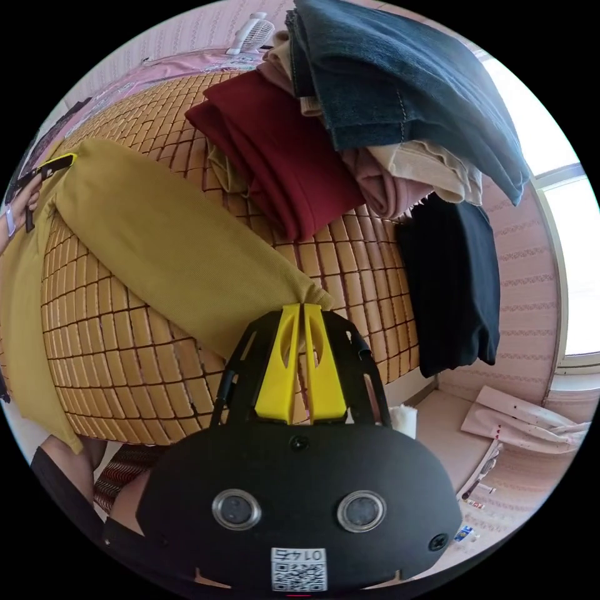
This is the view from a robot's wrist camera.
The camera's distance to the spot at pixel column 429, row 182 comes out to 107 millimetres.
The distance between the lens and the spot at pixel column 380, row 197 is 140 millimetres.
The spot at pixel column 380, row 197 and the spot at pixel column 429, row 182 sit about 50 millimetres from each other.
